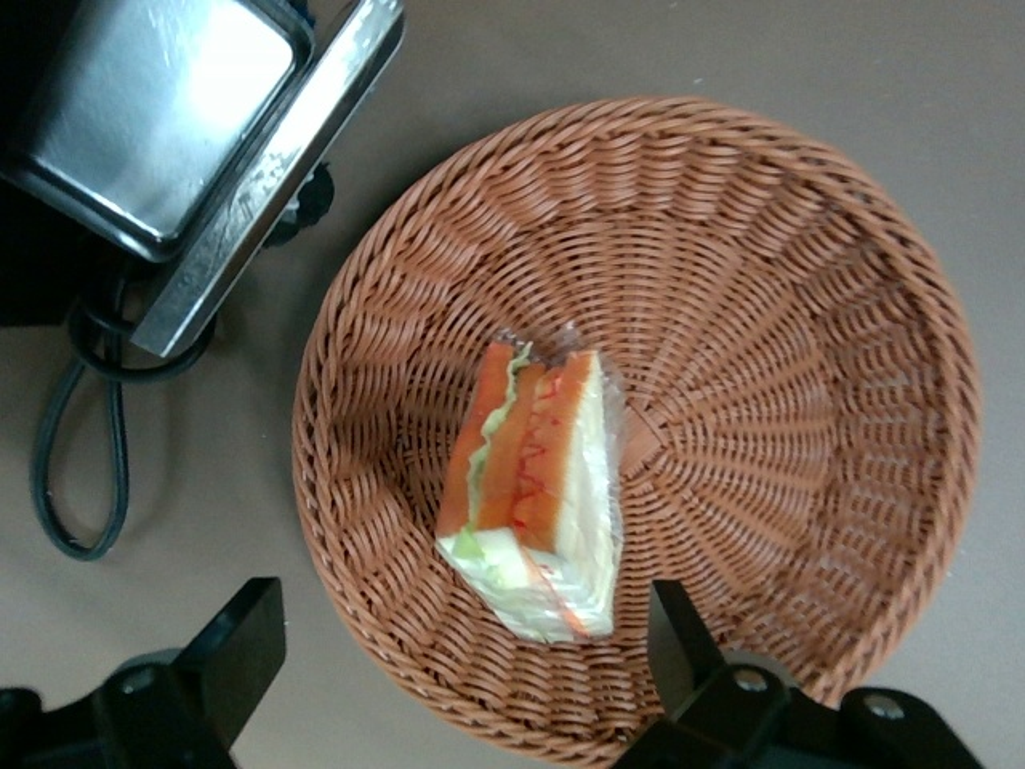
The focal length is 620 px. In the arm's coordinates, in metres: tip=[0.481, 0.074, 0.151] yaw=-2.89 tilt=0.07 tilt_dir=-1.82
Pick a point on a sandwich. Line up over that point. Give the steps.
Sandwich: pixel (529, 519)
Where the gripper would land: (474, 550)
Gap right in the picture ~ 0.017 m
Gap up in the picture ~ 0.010 m
Picture right, in the arm's axes = (cos(yaw), sin(yaw)) = (cos(-2.89), sin(-2.89)) = (-0.969, -0.249)
Picture up, in the arm's axes = (-sin(yaw), cos(yaw)) = (0.249, -0.969)
Move = gap right * picture right + gap up * picture up = 0.017 * (-0.969, -0.249) + 0.010 * (0.249, -0.969) = (-0.014, -0.014) m
Goal = tip + move = (0.481, 0.074) + (-0.014, -0.014) = (0.467, 0.060) m
Distance to move = sqrt((-0.014)**2 + (-0.014)**2) = 0.01980 m
Lined up already (within 0.02 m)? 0.01980 < 0.02, so yes
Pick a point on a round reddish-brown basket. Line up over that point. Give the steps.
Round reddish-brown basket: pixel (774, 313)
Where the gripper would land: (474, 550)
Gap right in the picture ~ 0.141 m
Gap up in the picture ~ 0.074 m
Picture right, in the arm's axes = (cos(yaw), sin(yaw)) = (cos(-2.89), sin(-2.89)) = (-0.969, -0.249)
Picture up, in the arm's axes = (-sin(yaw), cos(yaw)) = (0.249, -0.969)
Move = gap right * picture right + gap up * picture up = 0.141 * (-0.969, -0.249) + 0.074 * (0.249, -0.969) = (-0.118, -0.107) m
Goal = tip + move = (0.481, 0.074) + (-0.118, -0.107) = (0.363, -0.033) m
Distance to move = sqrt((-0.118)**2 + (-0.107)**2) = 0.159 m
Lined up already (within 0.02 m)? 0.159 >= 0.02, so no
